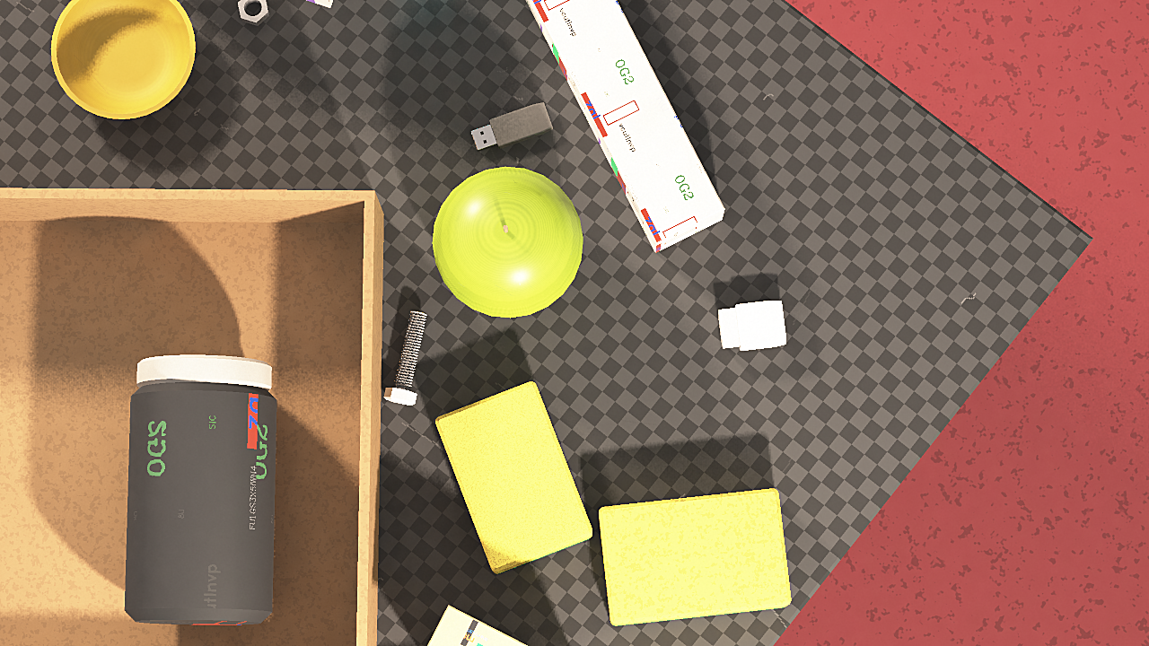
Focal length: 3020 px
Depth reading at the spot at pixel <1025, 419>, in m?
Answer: 2.46 m
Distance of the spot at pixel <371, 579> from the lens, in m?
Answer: 1.65 m
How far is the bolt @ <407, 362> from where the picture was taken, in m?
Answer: 1.70 m
